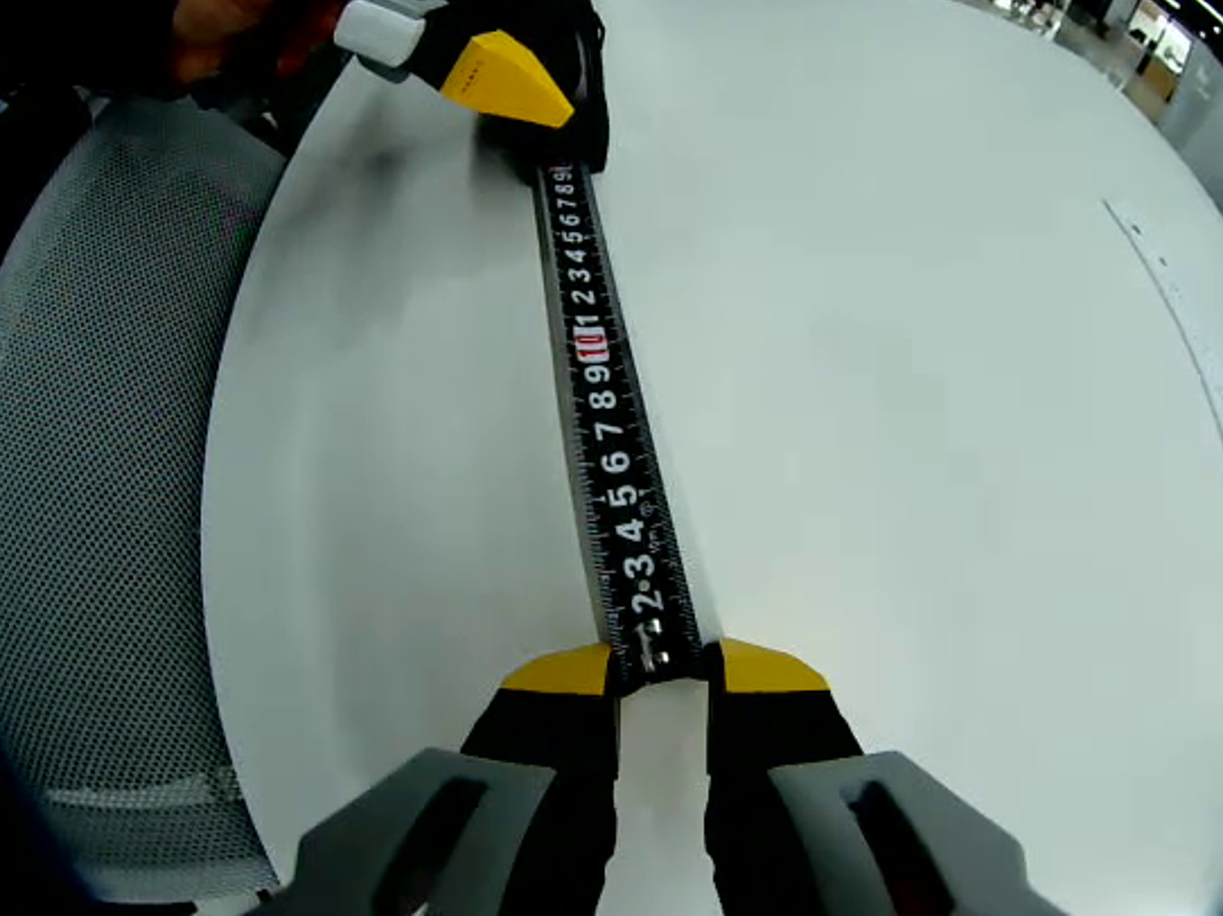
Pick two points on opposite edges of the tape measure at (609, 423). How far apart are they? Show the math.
Actual size ≈ 2.3 cm
Edges: (565, 434), (644, 415)
Apparent size = √((644 − 565)² + (434 − 415)²) = 81 px
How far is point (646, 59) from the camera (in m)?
0.23
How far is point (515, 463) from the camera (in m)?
0.15
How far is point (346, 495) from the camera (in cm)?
14.2
